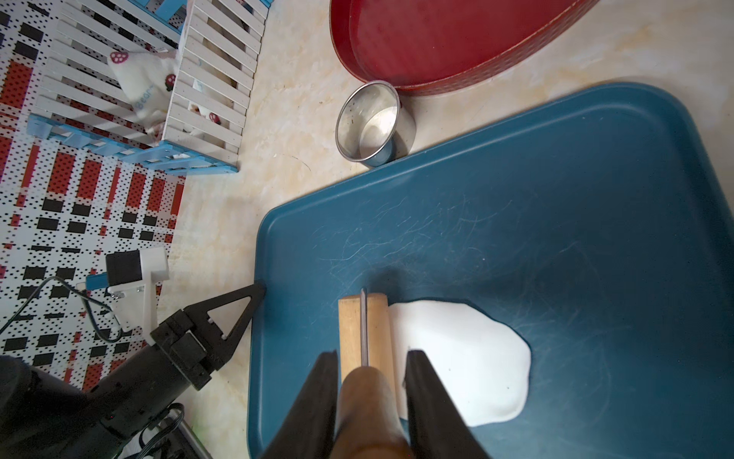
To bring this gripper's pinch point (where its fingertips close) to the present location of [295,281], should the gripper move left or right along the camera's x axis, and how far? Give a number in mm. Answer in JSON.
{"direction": "left", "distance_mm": 81}

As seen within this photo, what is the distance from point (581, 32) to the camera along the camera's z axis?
0.166 meters

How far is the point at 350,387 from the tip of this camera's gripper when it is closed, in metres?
0.018

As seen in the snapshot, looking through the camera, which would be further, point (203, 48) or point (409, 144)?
point (203, 48)

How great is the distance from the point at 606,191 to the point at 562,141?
0.037 meters

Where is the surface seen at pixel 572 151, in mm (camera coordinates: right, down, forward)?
(124, -42, 157)

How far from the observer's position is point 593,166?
15.0 centimetres

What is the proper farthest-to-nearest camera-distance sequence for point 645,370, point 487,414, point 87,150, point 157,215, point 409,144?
1. point 157,215
2. point 87,150
3. point 409,144
4. point 487,414
5. point 645,370

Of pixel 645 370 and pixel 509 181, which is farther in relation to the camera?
pixel 509 181

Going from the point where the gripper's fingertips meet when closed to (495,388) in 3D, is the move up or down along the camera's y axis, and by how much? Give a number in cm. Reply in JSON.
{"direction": "down", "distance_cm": 4.4}

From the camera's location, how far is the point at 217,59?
1.279 feet

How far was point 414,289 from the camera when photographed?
20.1cm

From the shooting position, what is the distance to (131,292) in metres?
0.271

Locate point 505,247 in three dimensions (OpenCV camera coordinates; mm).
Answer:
(90, 14, 170)

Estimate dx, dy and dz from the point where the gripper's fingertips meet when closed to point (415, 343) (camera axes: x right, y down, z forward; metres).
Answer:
(0.034, 0.032, 0.097)

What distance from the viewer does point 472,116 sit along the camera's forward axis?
7.83 inches

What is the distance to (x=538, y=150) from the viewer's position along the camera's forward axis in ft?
0.549

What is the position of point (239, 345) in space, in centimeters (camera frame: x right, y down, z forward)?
(-16.5, 14.3, 32.6)

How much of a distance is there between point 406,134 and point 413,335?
0.494 ft

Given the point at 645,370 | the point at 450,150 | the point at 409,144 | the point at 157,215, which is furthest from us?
the point at 157,215

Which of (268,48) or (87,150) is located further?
(87,150)

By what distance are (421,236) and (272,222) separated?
7.78 inches

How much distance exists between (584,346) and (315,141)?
0.930 ft

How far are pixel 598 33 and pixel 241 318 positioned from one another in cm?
37.5

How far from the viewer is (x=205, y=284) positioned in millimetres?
397

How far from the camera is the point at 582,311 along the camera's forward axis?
14.4 cm

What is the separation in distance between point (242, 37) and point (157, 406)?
0.474 metres
